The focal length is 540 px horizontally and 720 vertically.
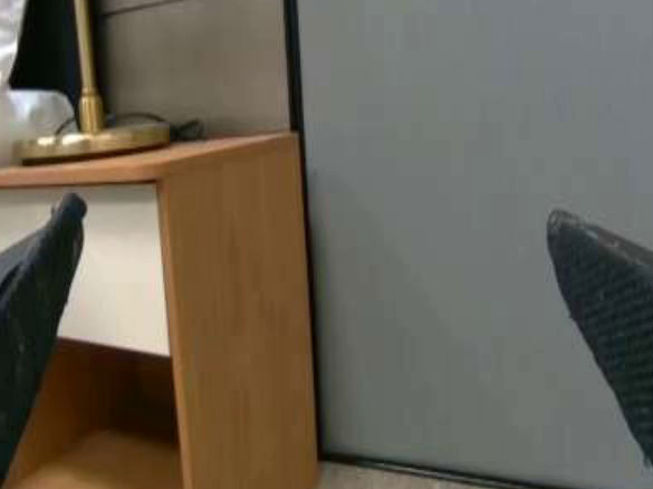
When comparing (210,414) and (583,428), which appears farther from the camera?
(583,428)

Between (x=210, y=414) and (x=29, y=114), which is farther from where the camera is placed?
(x=29, y=114)

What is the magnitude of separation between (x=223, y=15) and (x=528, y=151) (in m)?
0.486

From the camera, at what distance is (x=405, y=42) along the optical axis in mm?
787

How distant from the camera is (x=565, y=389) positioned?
2.632 ft

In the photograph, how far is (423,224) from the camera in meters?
0.825

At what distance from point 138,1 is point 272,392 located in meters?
0.553

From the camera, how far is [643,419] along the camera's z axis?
0.099 meters

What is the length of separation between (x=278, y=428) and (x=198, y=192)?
11.92 inches

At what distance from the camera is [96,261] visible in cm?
59.2

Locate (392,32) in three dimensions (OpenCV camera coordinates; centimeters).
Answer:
(9.2, -22.9, 79.1)

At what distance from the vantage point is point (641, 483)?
2.599ft

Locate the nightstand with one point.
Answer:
[232,338]

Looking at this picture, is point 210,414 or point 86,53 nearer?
point 210,414

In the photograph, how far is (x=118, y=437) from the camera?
873mm

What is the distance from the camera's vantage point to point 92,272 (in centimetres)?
59.8

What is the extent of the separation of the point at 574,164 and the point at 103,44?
78.1cm

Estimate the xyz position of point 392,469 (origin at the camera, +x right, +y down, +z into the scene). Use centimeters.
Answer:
(10.5, 27.9, 91.2)
